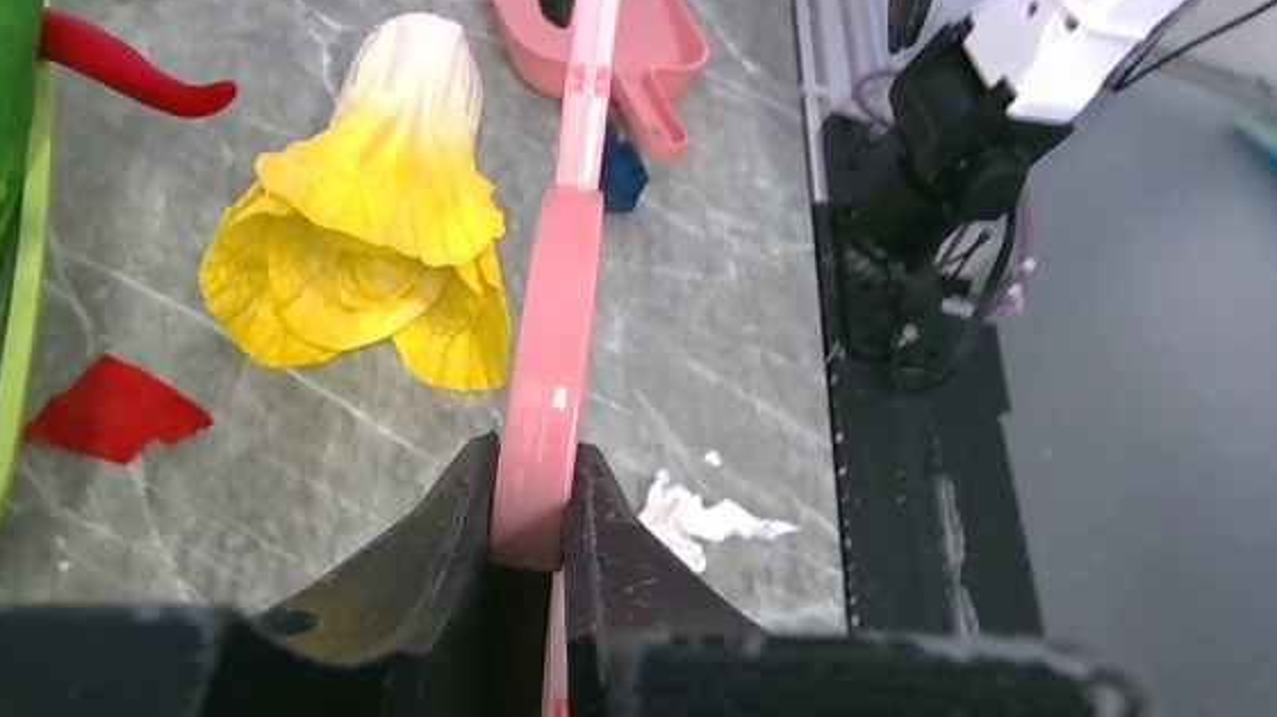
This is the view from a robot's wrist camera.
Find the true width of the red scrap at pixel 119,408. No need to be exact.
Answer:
6 cm.
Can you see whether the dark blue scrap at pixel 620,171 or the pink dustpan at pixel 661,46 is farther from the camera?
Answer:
The pink dustpan.
